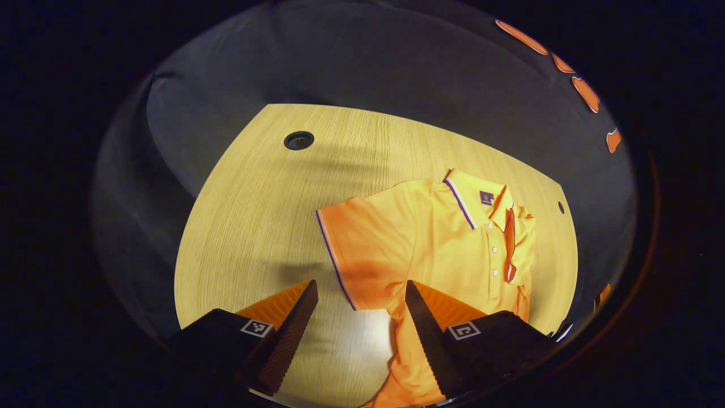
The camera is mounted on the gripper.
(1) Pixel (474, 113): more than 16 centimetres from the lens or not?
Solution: yes
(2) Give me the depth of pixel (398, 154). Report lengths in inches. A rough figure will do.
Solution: 12 inches
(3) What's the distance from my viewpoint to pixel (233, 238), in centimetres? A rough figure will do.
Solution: 20 centimetres
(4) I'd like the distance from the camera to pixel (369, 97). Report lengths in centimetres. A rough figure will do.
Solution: 32 centimetres
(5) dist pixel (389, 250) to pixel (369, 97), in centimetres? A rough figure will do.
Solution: 34 centimetres
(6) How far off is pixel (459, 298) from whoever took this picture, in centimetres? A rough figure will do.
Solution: 20 centimetres
